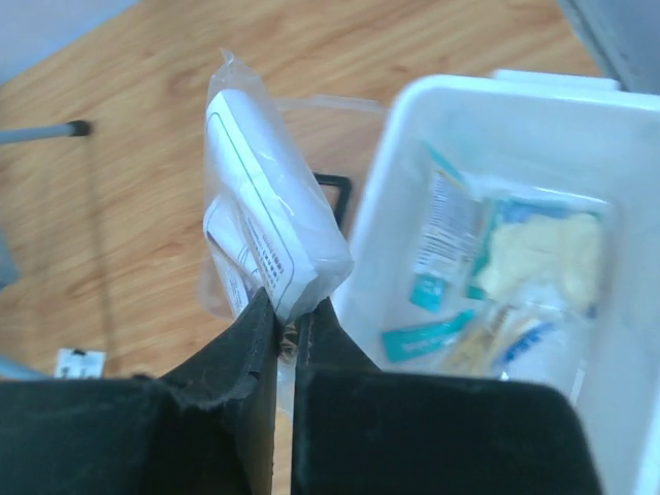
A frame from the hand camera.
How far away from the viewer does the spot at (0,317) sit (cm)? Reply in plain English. Maybe 49.2 centimeters.
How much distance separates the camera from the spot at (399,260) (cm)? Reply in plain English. 32.5 centimeters.
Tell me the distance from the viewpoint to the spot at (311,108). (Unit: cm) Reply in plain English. Roughly 43.4 centimeters.
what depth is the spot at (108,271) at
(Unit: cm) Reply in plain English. Roughly 46.1 centimeters from the viewpoint.
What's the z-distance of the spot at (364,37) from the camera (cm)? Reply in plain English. It's 43.6 centimeters away.
